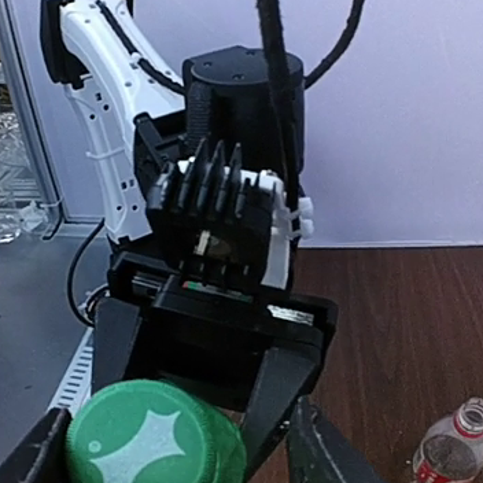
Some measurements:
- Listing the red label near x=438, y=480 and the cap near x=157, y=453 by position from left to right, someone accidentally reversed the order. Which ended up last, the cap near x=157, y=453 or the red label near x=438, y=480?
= the cap
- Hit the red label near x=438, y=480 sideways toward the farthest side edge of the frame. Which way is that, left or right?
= left
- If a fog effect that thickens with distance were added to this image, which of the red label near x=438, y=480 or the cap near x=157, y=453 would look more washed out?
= the red label
